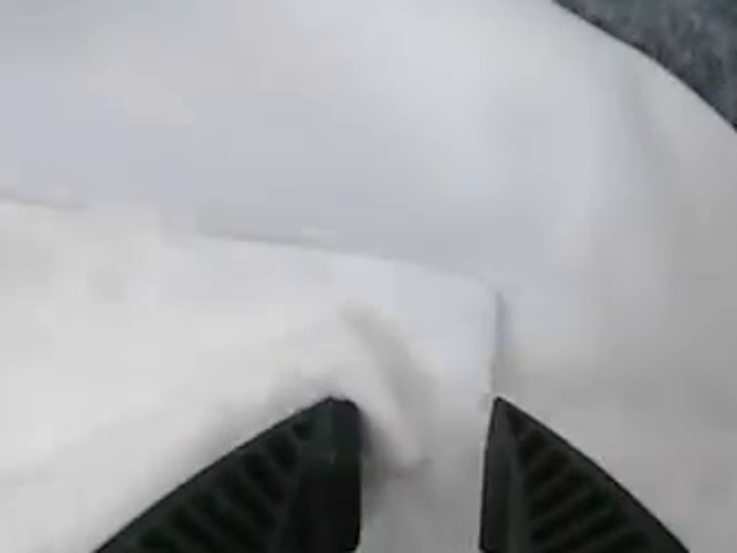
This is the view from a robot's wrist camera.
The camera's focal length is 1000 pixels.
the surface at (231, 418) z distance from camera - 13.2 centimeters
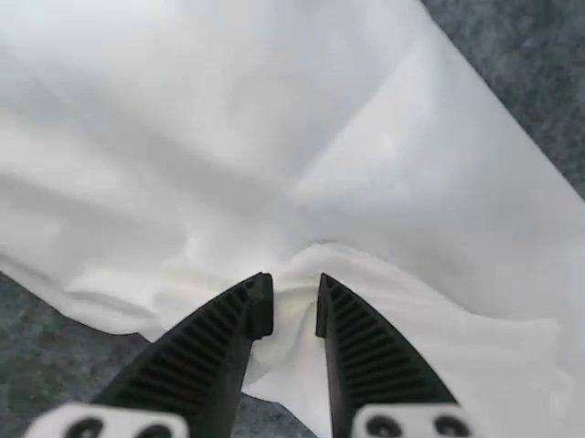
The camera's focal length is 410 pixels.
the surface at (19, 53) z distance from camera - 11.5 centimeters
